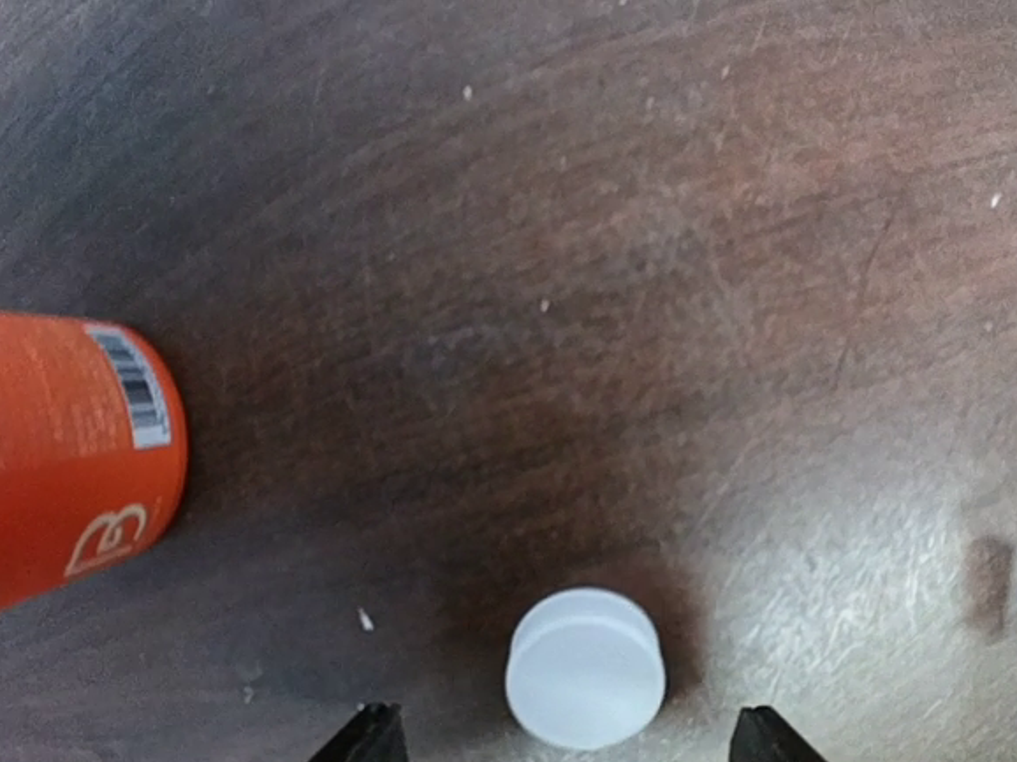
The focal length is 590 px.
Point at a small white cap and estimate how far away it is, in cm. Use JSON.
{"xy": [583, 666], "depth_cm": 9.7}
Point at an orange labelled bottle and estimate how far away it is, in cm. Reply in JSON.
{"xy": [64, 458], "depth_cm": 7.1}
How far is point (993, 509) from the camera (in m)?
0.105
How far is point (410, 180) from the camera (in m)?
0.103
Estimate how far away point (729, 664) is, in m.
0.110
